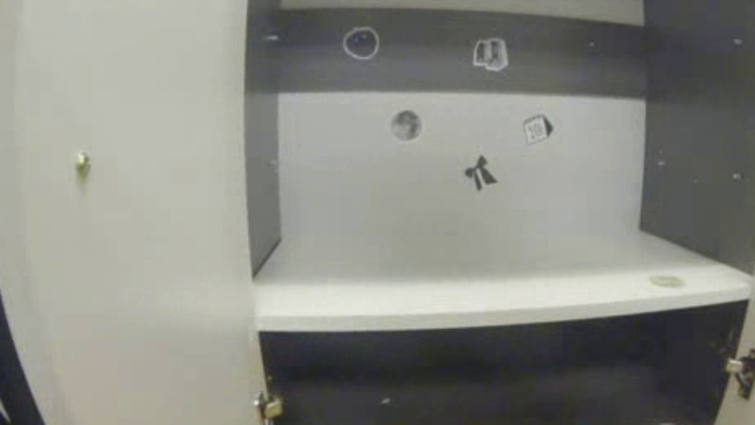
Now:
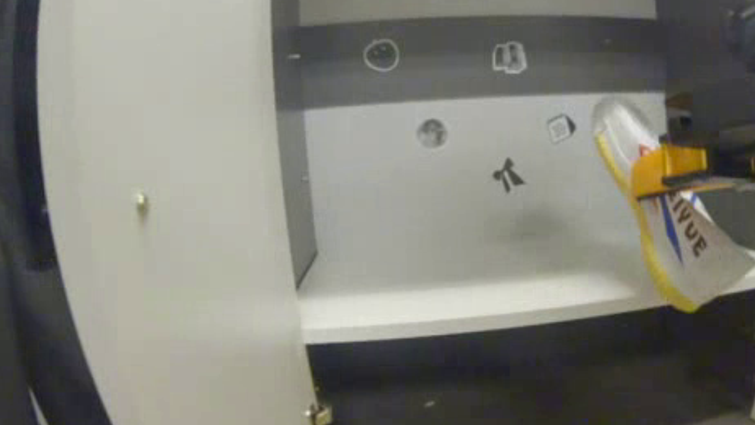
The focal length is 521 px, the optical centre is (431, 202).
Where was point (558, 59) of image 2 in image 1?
[539, 59]
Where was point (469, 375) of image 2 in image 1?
[427, 374]
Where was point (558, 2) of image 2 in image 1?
[545, 1]
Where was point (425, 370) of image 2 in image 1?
[383, 366]
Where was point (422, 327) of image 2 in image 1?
[379, 321]
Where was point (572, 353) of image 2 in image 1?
[534, 358]
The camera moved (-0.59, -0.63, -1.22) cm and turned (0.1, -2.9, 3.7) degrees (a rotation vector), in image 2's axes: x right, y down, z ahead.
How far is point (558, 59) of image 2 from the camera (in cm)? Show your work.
In image 1: (539, 59)
Lens distortion: too large to triangulate
Estimated depth ≈ 62.9 cm
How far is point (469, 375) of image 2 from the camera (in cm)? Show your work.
In image 1: (427, 374)
Lens distortion: too large to triangulate
Estimated depth ≈ 62.9 cm
